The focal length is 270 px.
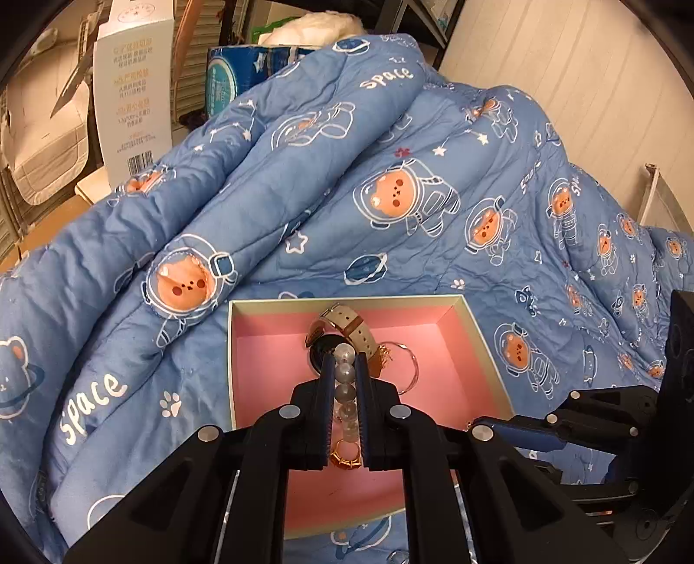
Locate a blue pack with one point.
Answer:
[242,73]

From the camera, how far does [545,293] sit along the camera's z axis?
34.9 centimetres

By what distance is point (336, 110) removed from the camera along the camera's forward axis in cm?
21.0

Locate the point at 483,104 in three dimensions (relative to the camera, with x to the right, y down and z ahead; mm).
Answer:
(180, -246, 250)

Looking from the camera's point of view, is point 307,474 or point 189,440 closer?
point 189,440

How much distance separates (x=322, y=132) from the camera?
0.650 feet

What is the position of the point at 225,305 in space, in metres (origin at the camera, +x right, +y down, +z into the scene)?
(-0.101, 0.011, 0.205)

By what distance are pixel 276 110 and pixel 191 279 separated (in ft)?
0.690

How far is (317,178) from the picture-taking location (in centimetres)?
20.4

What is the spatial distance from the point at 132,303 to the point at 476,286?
1.173 ft

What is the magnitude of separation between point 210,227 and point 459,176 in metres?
0.233

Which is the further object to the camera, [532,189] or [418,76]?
[532,189]

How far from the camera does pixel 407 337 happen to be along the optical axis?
244 millimetres

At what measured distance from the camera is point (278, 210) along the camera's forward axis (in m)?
0.195

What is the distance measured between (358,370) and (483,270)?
0.283 m

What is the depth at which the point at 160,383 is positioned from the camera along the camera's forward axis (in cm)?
14.7

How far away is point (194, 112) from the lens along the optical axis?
1.447ft

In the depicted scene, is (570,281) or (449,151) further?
(570,281)
